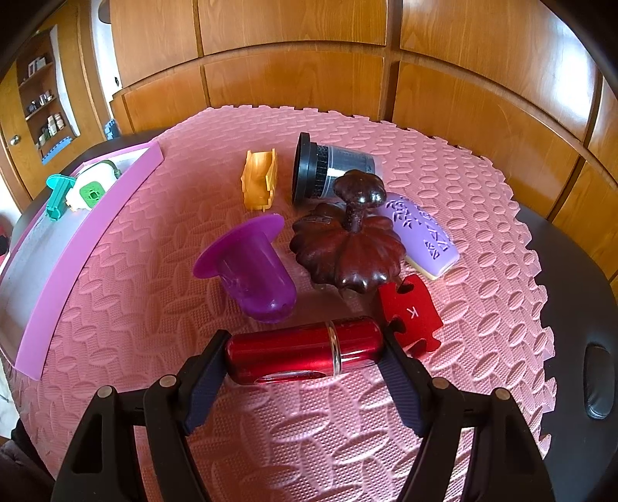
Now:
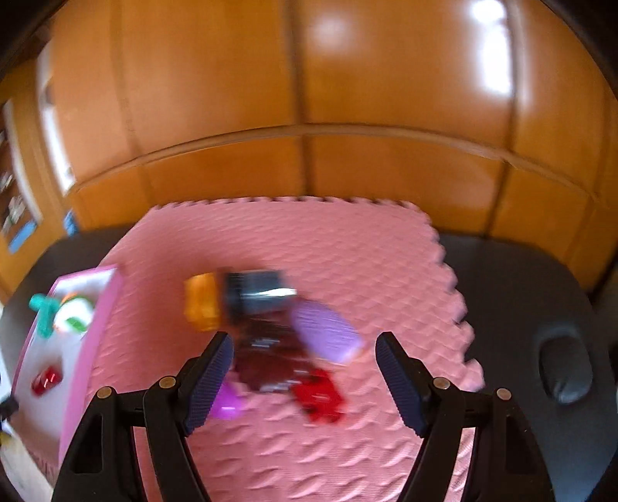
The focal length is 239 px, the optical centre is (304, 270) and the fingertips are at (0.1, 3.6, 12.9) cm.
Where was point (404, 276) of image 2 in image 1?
[486, 214]
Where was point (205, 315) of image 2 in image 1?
[257, 193]
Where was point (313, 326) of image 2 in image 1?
[406, 216]
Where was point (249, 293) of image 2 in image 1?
[327, 168]
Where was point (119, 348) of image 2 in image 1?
[136, 224]
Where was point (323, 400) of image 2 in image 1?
[415, 315]
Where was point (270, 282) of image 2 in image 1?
[358, 161]
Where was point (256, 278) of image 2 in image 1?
[337, 154]
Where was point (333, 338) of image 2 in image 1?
[429, 238]
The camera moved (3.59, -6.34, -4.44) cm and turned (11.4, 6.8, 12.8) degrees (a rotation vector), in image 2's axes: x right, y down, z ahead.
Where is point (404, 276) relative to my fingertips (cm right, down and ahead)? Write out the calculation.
Match in image 1: (486, 214)
Lens distortion: too large to triangulate
Depth by eye ~ 27.1 cm
Right of the camera ~ 12.2 cm
Down from the camera ~ 0.7 cm
Offset = (right, down, depth) - fingertips = (12.2, 0.7, 27.1) - (0.1, 3.6, 12.9) = (12.1, -2.9, 14.2) cm
Between the fingers? no
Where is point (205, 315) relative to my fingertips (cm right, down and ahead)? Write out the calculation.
Match in image 1: (257, 193)
Lens distortion: too large to triangulate
Depth by eye ~ 22.4 cm
Right of the camera ~ -10.0 cm
Down from the camera ~ 4.6 cm
Offset = (right, down, depth) - fingertips = (-10.0, 4.6, 22.4) - (0.1, 3.6, 12.9) = (-10.1, 1.0, 9.5) cm
Between the fingers? no
